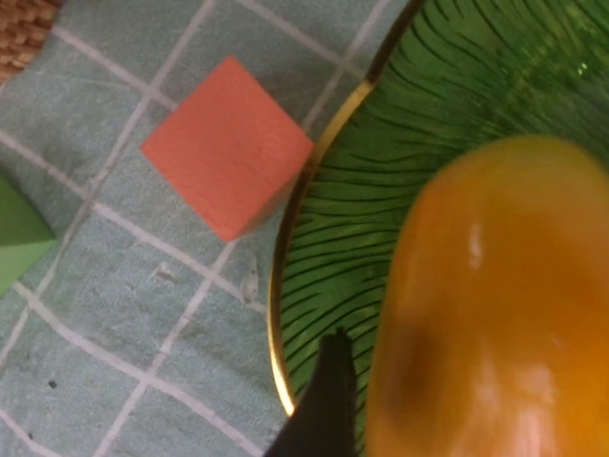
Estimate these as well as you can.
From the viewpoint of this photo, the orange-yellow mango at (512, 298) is 121 millimeters away.
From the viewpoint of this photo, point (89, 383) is 199 millimeters away.
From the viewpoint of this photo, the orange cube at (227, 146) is 156 millimeters away.
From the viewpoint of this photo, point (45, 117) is 197 millimeters away.
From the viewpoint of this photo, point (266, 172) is 155 millimeters away.
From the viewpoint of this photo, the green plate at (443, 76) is 160 millimeters away.
